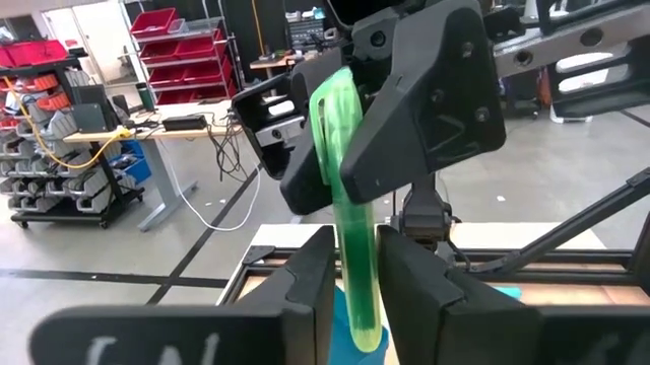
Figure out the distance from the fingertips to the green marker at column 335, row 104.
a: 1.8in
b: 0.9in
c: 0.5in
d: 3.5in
a
